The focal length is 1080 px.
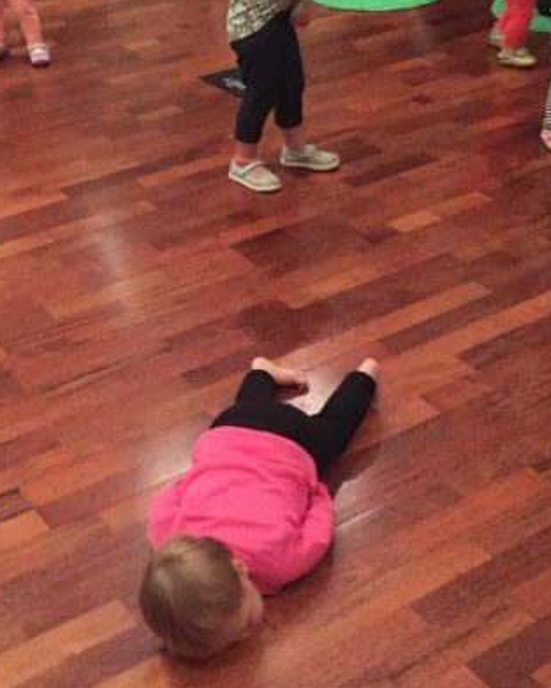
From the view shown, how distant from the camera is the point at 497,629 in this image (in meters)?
1.75

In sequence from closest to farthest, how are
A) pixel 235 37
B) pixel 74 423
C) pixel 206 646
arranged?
pixel 206 646 < pixel 74 423 < pixel 235 37

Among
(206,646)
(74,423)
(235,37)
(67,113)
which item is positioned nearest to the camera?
(206,646)

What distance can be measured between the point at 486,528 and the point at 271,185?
1.40 metres

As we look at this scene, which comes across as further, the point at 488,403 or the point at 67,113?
the point at 67,113

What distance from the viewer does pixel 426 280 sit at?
8.71ft

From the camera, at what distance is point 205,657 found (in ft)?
5.51

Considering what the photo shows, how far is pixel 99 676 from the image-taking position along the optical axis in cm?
167

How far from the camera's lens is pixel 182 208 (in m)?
2.97

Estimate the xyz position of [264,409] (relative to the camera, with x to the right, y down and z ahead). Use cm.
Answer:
(-2, 12, 202)

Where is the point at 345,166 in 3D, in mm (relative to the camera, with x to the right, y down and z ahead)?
(208, -528, 3201)

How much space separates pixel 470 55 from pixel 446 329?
184 cm

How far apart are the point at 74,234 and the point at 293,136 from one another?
0.72m

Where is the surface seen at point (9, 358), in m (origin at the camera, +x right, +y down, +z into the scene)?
(-0.59, 0.03, 2.37)

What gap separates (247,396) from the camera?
7.05ft

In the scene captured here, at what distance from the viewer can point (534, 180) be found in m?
3.10

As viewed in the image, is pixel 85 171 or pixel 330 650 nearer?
pixel 330 650

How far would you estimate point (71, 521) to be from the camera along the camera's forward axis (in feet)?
6.39

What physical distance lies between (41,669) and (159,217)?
152cm

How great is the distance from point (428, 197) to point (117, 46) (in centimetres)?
167

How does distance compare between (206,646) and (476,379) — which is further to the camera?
(476,379)

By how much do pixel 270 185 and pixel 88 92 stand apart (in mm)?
1021

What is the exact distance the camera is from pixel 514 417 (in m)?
2.21
